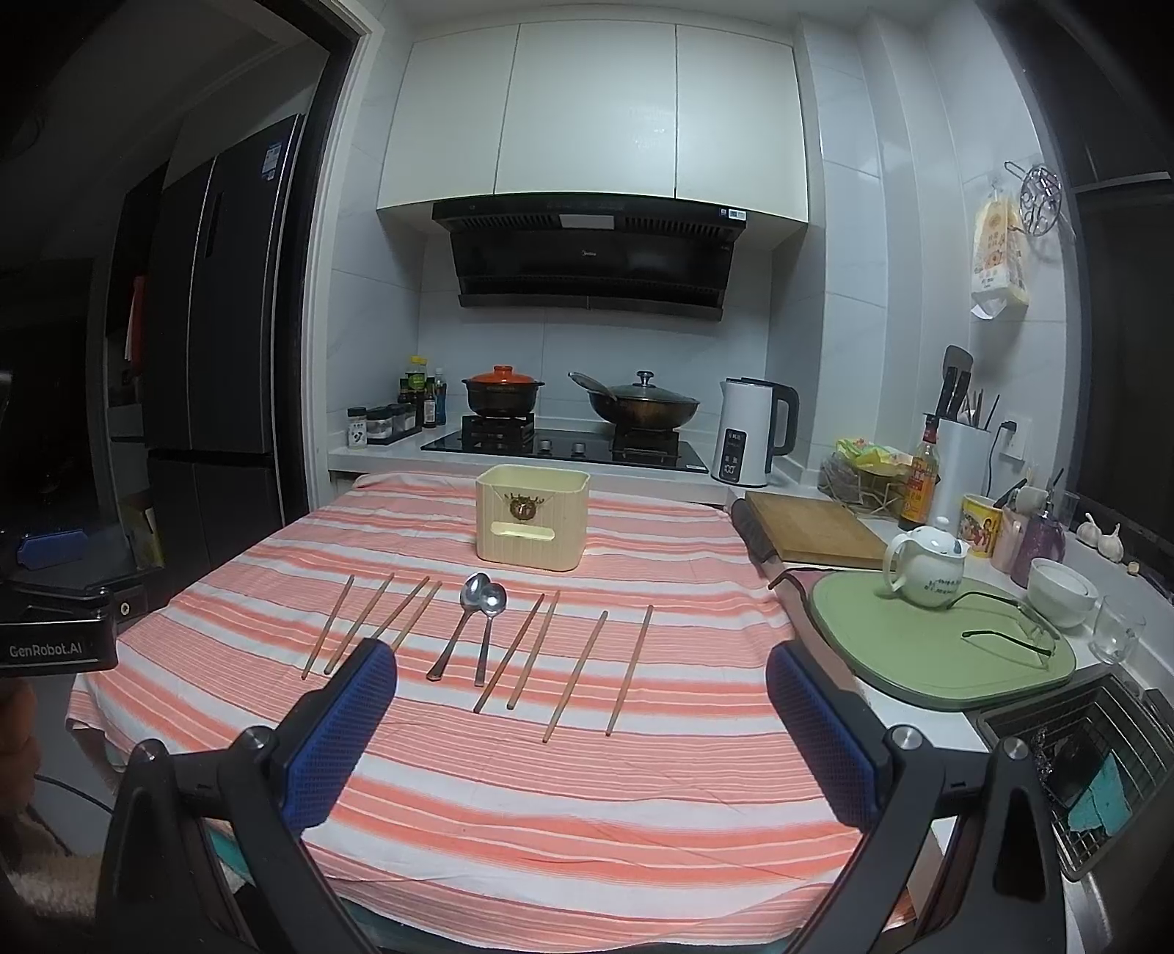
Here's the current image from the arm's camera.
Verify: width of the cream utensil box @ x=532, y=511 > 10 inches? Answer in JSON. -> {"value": false}
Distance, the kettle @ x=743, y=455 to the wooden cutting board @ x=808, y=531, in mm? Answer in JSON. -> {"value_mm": 341}
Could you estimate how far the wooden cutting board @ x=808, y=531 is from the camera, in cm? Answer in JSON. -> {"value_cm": 66.8}
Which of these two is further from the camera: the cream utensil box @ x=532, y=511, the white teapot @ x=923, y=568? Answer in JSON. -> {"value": "cream utensil box"}
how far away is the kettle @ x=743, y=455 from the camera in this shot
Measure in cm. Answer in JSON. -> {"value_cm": 97.1}
